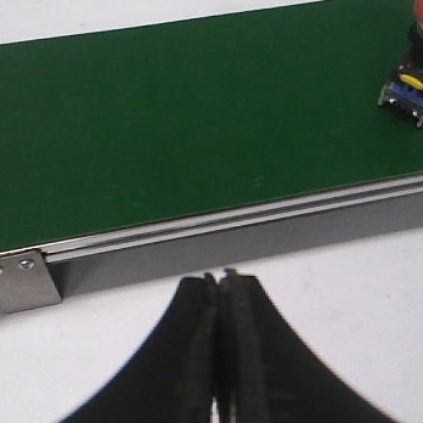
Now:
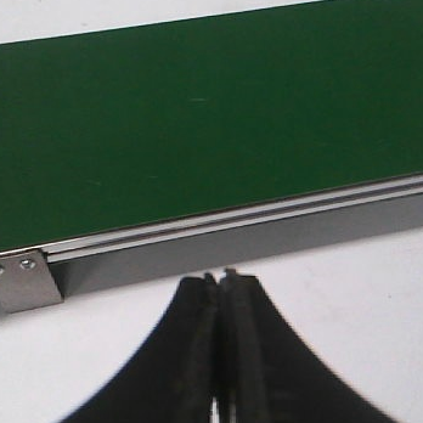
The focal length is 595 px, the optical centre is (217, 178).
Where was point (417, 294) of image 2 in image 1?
[416, 294]
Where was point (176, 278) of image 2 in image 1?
[176, 279]
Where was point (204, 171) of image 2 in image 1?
[203, 172]
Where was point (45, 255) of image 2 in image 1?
[44, 256]
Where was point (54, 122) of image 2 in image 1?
[52, 122]
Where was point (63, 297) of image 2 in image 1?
[62, 297]
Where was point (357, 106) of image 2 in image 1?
[356, 106]
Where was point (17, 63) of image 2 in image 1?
[16, 64]
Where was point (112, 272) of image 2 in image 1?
[111, 273]
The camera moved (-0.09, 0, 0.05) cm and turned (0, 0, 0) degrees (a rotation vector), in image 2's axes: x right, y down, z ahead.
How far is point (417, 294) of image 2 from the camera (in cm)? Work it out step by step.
In image 1: (416, 294)
Lens distortion: small
With the camera's turn undone = (416, 294) rotated by (0, 0, 0) degrees = (416, 294)
Shift in x = 416 - 417 = -1 px, too small to triangulate
Depth by eye ≈ 37.2 cm
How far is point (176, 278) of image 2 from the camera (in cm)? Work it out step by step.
In image 1: (176, 279)
Lens distortion: small
With the camera's turn undone = (176, 279) rotated by (0, 0, 0) degrees = (176, 279)
Shift in y = 279 - 278 = 1 px, too small to triangulate
Depth by eye ≈ 37.3 cm
